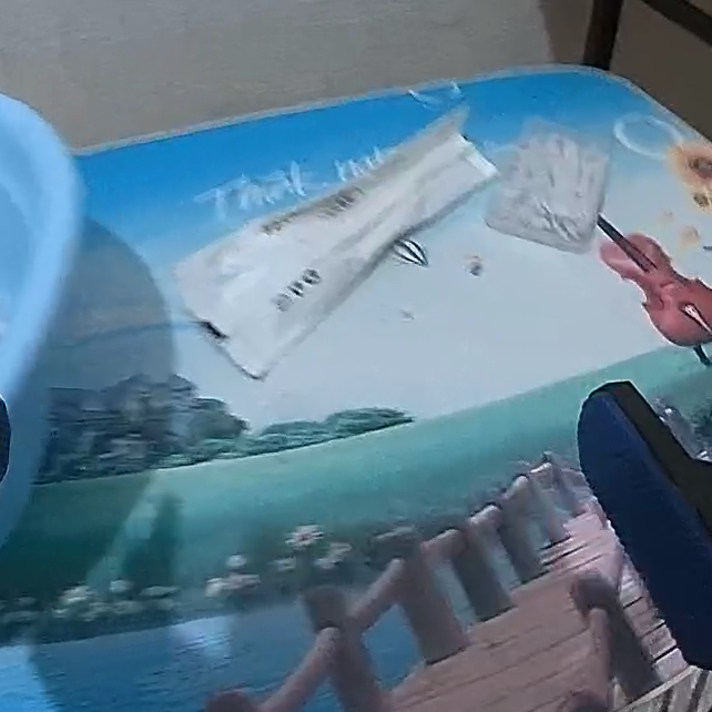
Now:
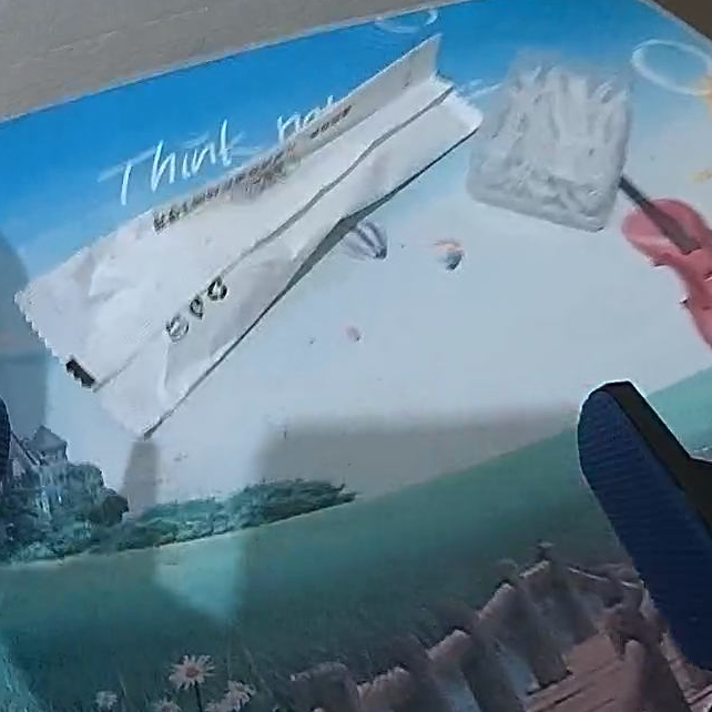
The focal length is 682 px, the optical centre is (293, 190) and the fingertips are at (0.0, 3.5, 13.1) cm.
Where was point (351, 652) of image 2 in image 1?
[418, 520]
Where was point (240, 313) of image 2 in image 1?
[327, 295]
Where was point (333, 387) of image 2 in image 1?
[393, 348]
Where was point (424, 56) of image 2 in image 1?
[452, 121]
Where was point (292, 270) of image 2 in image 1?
[363, 267]
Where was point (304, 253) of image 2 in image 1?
[372, 257]
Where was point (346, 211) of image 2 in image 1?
[399, 230]
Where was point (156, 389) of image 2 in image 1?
[269, 344]
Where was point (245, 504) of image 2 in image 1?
[336, 423]
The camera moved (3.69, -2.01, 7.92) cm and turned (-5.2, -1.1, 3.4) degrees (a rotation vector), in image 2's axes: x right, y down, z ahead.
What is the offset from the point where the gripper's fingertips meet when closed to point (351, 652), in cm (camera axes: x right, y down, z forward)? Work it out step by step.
Match in image 1: (418, 520)
Lens distortion: too large to triangulate
Depth ≈ 13.0 cm
Right of the camera ≈ 1.3 cm
Down from the camera ≈ 10.6 cm
Offset = (right, down, depth) - fingertips = (1.3, 10.6, 13.0) - (0.0, 3.5, 13.1) = (1.3, 7.1, -0.1) cm
If I closed now, would that point be between the fingertips? no
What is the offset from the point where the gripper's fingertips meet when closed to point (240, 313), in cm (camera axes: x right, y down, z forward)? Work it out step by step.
Match in image 1: (327, 295)
Lens distortion: small
Without the rotation = (327, 295) rotated by (5.2, 1.1, -3.4) degrees = (344, 230)
Parallax in x = 344 - 240 = 104 px
Pixels from centre = 344 - 293 = 51 px
Depth = (focal length × move right - pixels from centre × move ahead) / parallax = (682 × 3.69 - 51 × 7.92) / 104 = (2516.58 - 403.92) / 104 = 2112.66 / 104 = 20.3 cm
Right of the camera = (x - centre x) × depth / focal length = (240 - 293) × 20.3 / 682 = -1.6 cm
Down from the camera = (y - centre y) × depth / focal length = (313 - 190) × 20.3 / 682 = 3.7 cm
Offset = (right, down, depth) - fingertips = (-1.6, 3.7, 20.3) - (0.0, 3.5, 13.1) = (-1.6, 0.2, 7.2) cm
If I closed now, would that point be between the fingertips? no
